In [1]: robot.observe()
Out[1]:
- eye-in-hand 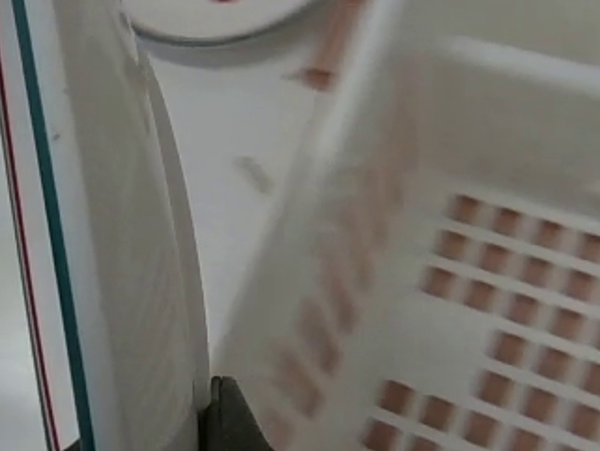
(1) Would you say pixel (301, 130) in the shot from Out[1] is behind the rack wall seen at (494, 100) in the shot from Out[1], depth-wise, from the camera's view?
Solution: Yes.
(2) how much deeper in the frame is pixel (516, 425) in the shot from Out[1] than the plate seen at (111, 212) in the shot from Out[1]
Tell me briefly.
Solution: Just about 27.3 cm.
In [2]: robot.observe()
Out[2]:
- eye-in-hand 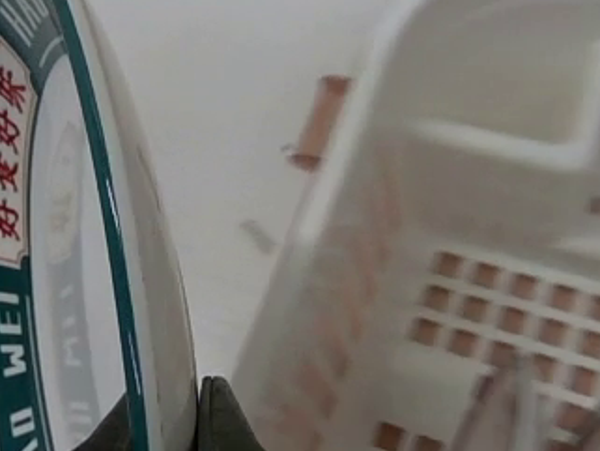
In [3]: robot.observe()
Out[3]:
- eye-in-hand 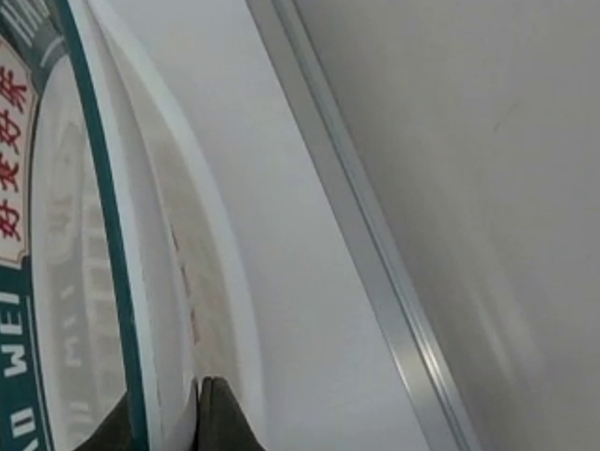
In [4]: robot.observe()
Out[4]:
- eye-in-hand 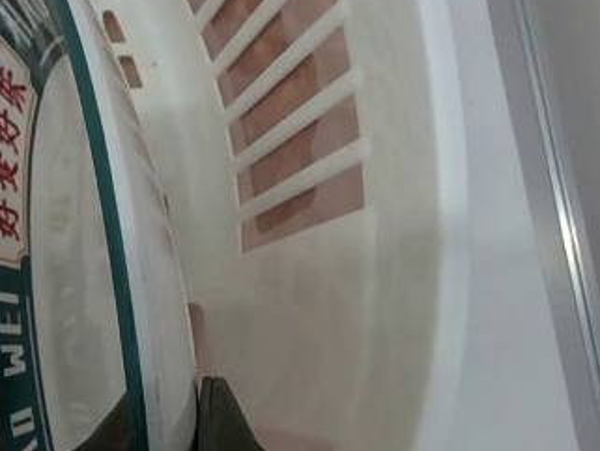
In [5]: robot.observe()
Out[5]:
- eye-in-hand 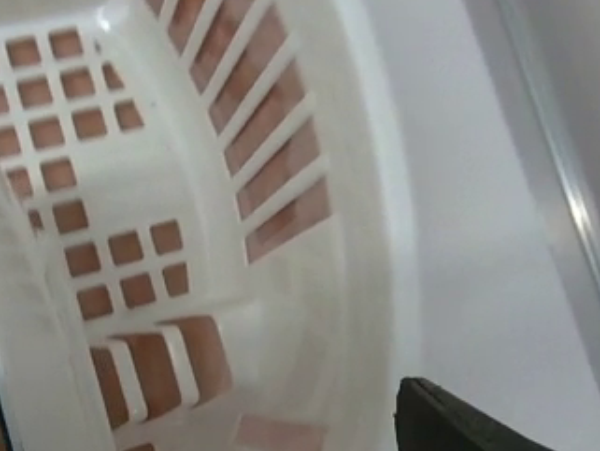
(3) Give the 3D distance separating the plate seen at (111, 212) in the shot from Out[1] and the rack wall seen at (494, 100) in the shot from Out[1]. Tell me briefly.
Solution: About 28.1 cm apart.
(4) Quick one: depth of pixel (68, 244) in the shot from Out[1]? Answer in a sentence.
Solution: I'd estimate 8.6 cm.
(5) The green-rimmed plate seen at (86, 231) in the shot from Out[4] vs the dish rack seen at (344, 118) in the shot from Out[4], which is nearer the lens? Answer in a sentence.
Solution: The green-rimmed plate is closer to the camera.
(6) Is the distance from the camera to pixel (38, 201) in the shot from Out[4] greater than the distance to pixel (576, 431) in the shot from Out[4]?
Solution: No.
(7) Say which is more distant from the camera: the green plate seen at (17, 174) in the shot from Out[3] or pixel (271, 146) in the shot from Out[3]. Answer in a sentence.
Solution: It's pixel (271, 146) in the shot from Out[3].
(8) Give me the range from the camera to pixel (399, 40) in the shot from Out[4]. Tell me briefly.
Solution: Approximately 21.7 cm.
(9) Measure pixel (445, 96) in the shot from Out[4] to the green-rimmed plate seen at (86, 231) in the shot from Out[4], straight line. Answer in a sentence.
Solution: I get 10.4 cm.
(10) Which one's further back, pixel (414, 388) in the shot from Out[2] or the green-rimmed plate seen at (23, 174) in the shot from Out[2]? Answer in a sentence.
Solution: It would be pixel (414, 388) in the shot from Out[2].
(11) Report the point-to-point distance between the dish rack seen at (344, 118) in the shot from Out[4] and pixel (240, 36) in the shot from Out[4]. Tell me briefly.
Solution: Roughly 7.8 cm in a straight line.
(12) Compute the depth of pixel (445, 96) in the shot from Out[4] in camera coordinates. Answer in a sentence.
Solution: The camera is 20.8 cm from pixel (445, 96) in the shot from Out[4].
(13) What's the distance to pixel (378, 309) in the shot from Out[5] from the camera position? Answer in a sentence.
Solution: That's 22.9 cm.
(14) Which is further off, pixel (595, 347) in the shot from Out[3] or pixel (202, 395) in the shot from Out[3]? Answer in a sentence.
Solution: Pixel (595, 347) in the shot from Out[3] lies farther out.
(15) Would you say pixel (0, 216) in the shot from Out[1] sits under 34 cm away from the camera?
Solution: No.
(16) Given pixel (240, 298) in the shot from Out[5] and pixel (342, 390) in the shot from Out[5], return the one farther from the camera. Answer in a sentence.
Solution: Pixel (240, 298) in the shot from Out[5] is the more distant one.
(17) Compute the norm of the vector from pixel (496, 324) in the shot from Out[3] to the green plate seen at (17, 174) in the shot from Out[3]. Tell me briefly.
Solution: About 38.7 cm, straight-line.
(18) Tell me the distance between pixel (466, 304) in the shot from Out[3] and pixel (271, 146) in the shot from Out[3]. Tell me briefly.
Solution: ~18.2 cm
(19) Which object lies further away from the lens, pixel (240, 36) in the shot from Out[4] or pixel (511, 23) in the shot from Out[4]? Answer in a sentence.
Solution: Pixel (511, 23) in the shot from Out[4] is farther.
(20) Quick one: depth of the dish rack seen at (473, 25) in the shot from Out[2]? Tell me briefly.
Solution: 34.0 cm or so.
